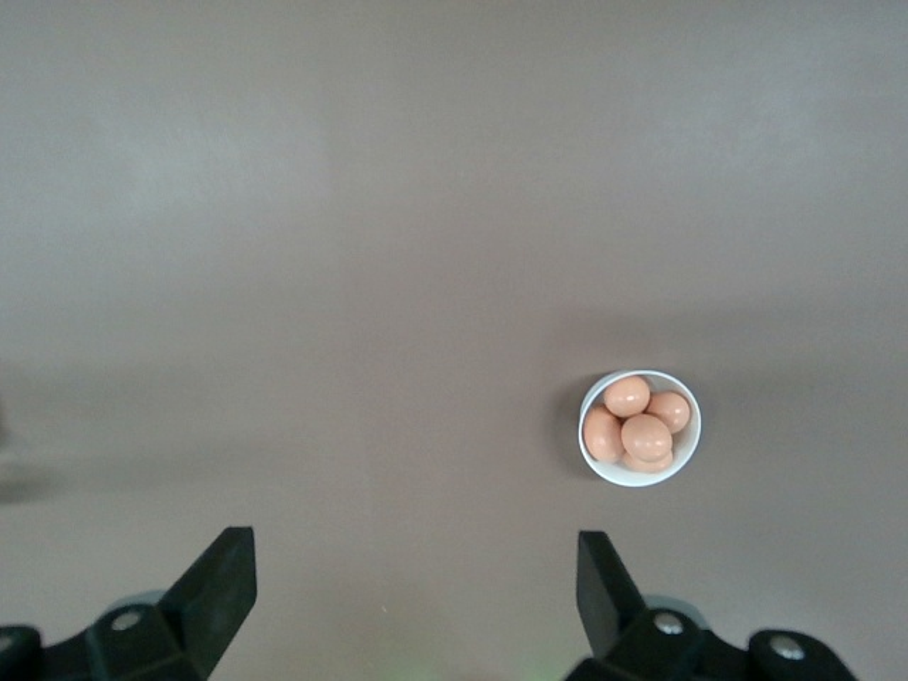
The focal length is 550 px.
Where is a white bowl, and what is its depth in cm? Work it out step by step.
Location: (660, 382)
Edge pixels: (639, 369), (639, 485)
Apparent size = 485 - 369 = 116 px
Actual size ≈ 11.4 cm
Distance = focal length * actual size / apparent size = 550 * 11.4 / 116 = 54.1 cm
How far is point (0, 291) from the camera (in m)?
0.536
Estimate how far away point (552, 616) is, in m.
0.622
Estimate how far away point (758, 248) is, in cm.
53.1
